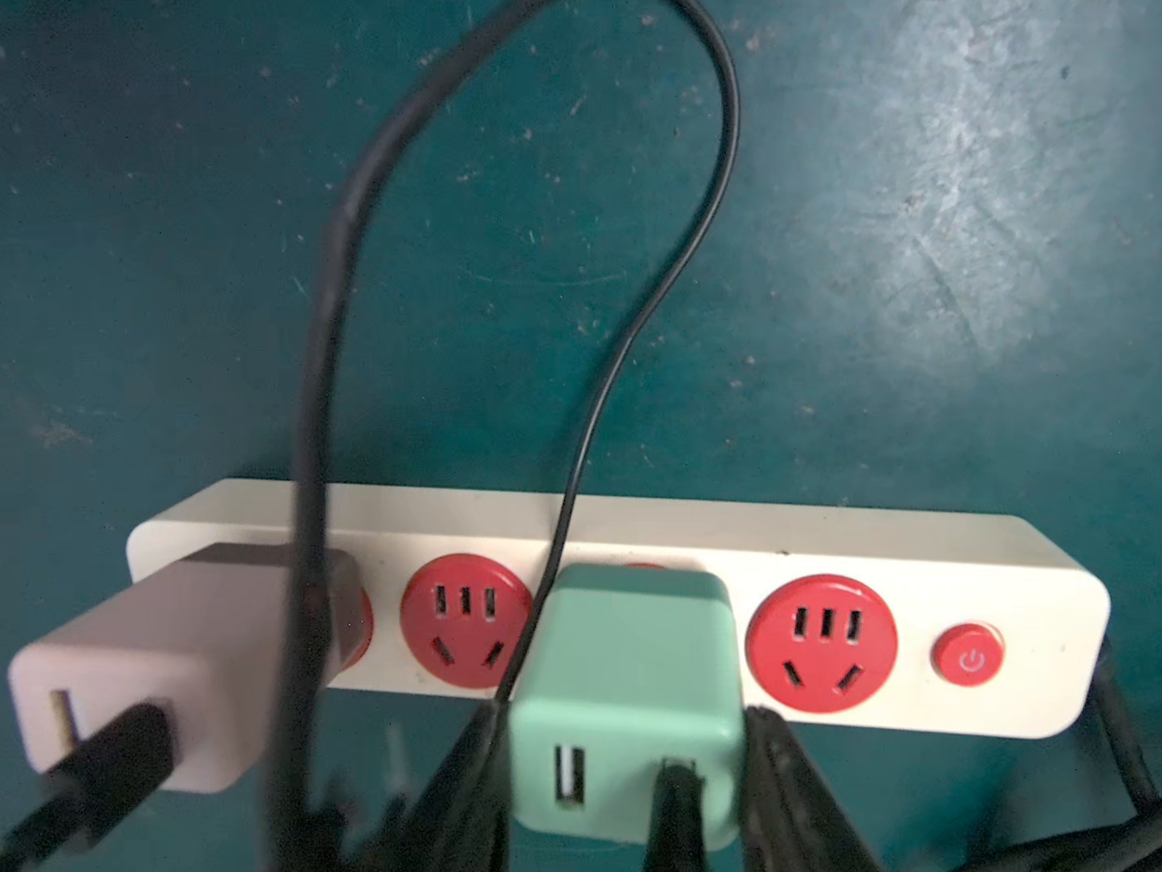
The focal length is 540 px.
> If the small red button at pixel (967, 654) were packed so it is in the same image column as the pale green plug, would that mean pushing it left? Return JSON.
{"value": "yes"}
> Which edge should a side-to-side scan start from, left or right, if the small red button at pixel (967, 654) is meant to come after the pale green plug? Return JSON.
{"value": "left"}
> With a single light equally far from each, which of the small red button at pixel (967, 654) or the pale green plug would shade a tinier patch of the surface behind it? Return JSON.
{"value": "the small red button"}
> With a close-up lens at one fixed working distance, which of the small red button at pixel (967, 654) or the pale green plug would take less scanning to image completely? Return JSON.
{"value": "the small red button"}
